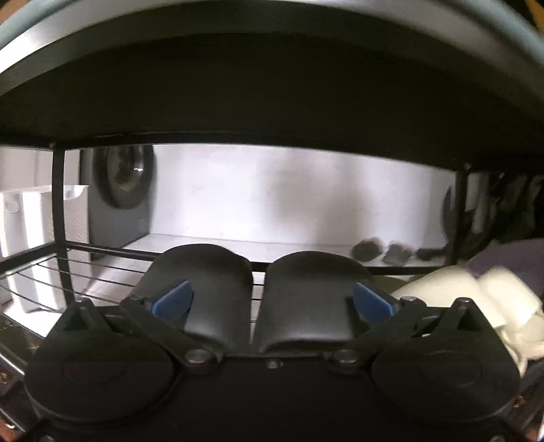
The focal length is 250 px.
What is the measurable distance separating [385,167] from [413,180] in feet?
0.712

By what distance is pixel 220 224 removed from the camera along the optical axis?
1544mm

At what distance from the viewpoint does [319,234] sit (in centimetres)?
154.5

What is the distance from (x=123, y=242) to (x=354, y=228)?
1.361 m

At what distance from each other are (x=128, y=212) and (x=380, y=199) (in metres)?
1.501

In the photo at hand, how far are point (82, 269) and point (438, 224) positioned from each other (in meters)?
1.956

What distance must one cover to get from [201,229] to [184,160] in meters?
0.444

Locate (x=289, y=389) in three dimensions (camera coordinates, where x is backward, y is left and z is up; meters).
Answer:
(-0.046, -0.004, -0.036)

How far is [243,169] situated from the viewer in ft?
4.902

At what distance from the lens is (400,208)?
4.873 ft

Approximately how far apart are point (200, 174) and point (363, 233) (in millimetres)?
1073

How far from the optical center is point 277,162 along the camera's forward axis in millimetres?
1485

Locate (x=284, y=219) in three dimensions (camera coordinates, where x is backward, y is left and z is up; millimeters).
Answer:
(-1537, -74, 12)

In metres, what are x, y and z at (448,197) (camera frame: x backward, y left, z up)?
(-1.338, -1.138, 0.150)

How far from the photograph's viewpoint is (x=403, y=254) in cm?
118.9

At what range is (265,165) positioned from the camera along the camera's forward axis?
1.489 m

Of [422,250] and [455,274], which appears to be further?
[422,250]

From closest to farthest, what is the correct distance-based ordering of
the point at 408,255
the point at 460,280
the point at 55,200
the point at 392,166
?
1. the point at 460,280
2. the point at 55,200
3. the point at 408,255
4. the point at 392,166

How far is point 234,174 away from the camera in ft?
4.916

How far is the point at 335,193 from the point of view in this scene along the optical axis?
4.925ft

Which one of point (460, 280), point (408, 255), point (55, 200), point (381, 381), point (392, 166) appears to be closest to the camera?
point (381, 381)

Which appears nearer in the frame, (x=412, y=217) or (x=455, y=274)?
(x=455, y=274)

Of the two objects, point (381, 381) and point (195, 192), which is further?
point (195, 192)
